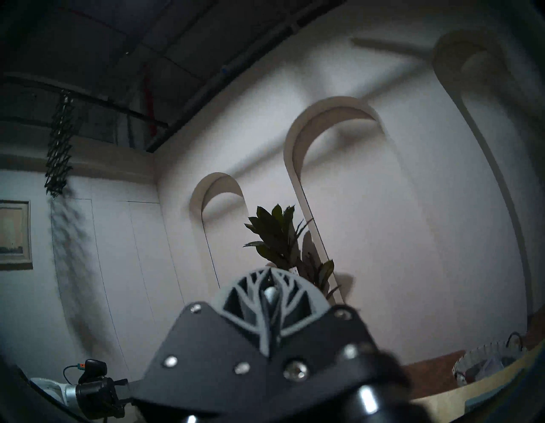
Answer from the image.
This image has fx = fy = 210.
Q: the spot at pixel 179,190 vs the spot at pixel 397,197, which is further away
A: The spot at pixel 179,190
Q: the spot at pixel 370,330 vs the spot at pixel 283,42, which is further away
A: The spot at pixel 283,42
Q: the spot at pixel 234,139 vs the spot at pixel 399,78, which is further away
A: The spot at pixel 234,139
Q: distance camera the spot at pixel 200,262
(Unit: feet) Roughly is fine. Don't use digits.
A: Seven feet
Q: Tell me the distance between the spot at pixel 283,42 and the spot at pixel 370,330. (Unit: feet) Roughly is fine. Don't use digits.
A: Nine feet
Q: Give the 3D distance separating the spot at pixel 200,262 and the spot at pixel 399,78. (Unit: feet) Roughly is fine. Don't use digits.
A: Eight feet
